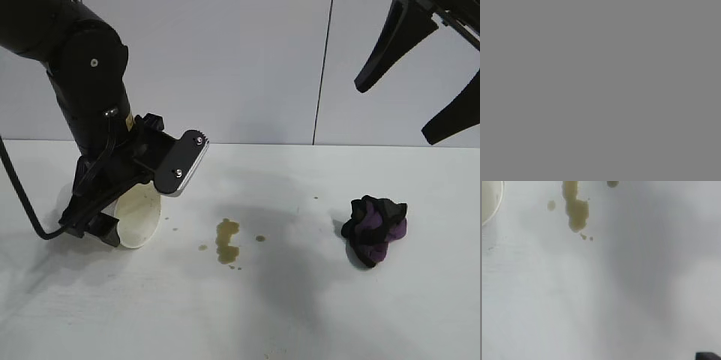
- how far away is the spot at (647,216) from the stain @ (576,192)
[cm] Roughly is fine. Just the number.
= 8
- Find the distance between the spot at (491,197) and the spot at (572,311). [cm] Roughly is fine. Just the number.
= 16
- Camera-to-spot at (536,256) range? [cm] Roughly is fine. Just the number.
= 40
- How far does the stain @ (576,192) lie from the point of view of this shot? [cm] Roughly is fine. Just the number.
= 36
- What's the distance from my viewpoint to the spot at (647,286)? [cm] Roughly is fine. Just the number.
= 34
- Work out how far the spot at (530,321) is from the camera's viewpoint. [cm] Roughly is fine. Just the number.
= 42
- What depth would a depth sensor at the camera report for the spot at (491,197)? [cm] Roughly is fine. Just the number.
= 42
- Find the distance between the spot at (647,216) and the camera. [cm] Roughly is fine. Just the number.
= 33
